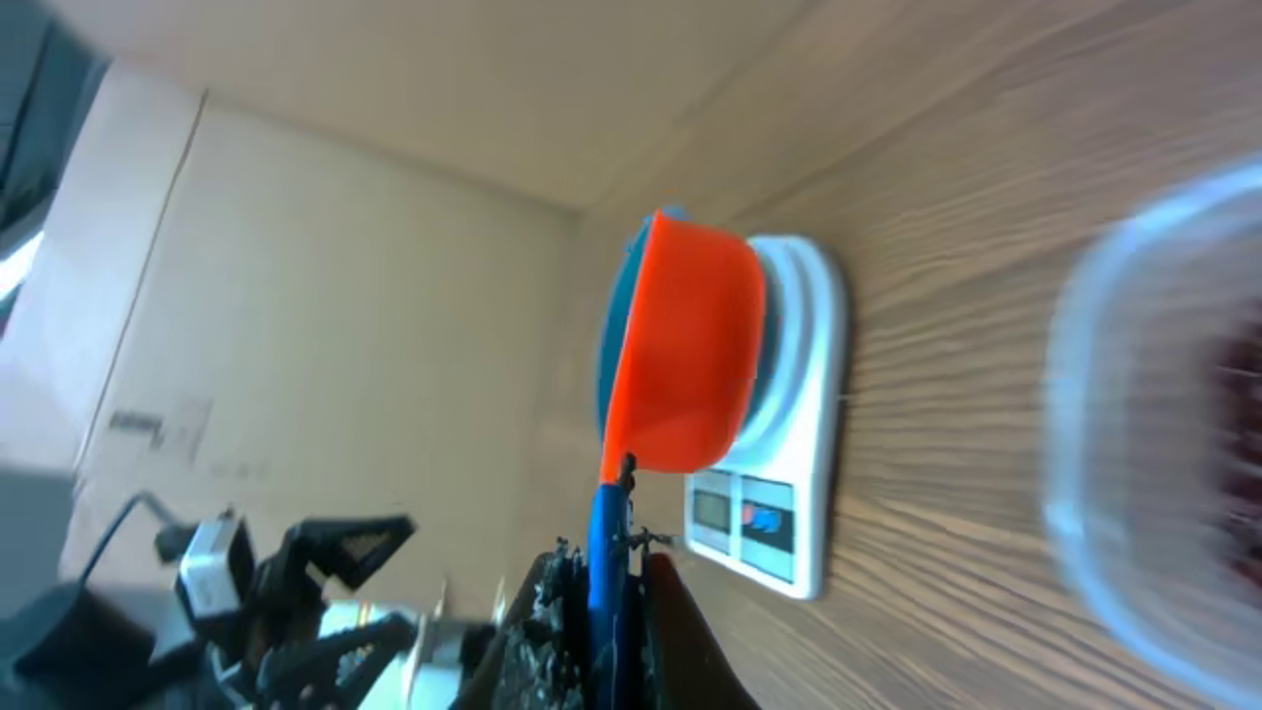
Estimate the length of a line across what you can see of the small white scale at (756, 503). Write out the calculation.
Actual size ≈ 21.2 cm
Edge pixels: (751, 576), (784, 238)
Size in the image = √((784 - 751)² + (576 - 238)²) = 340 px
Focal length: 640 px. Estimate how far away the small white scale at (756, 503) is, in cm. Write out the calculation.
Depth = focal length × actual size / size in the image = 640 × 21.2 / 340 = 39.9 cm
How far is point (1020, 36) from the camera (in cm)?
30.3
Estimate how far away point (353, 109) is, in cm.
89.5
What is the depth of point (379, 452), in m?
1.09
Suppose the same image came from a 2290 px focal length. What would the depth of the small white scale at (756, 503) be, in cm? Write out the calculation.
Depth = focal length × actual size / size in the image = 2290 × 21.2 / 340 = 142.8 cm
